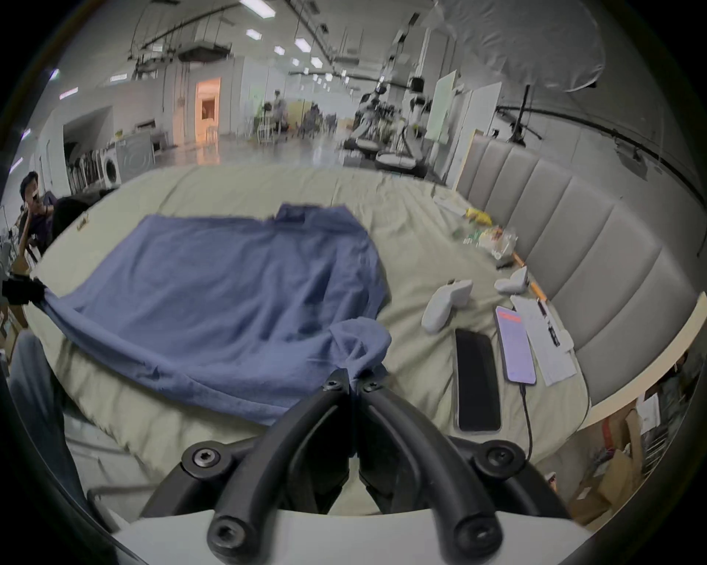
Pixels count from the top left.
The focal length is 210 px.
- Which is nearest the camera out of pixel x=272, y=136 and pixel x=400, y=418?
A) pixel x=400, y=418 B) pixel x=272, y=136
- A
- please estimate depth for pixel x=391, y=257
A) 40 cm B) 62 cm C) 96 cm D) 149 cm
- A
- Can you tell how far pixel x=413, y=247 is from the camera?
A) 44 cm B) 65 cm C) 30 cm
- A
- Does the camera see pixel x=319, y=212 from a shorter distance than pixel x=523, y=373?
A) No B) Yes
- A
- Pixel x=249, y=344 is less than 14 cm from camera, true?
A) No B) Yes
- A
